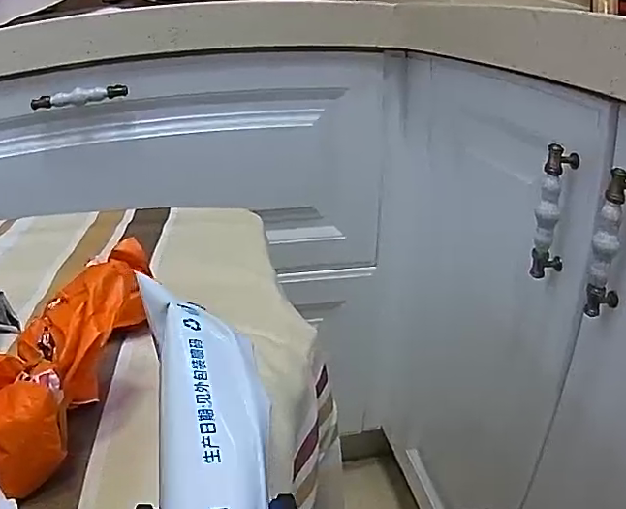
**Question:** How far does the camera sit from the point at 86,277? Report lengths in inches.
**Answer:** ~8.7 in

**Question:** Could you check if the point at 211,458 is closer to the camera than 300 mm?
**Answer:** yes

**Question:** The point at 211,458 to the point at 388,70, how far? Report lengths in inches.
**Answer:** ~28.9 in

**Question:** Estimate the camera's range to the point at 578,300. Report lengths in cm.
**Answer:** ~48.1 cm

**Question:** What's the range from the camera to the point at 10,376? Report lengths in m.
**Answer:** ~0.206 m

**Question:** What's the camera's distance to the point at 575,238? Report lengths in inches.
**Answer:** ~18.8 in

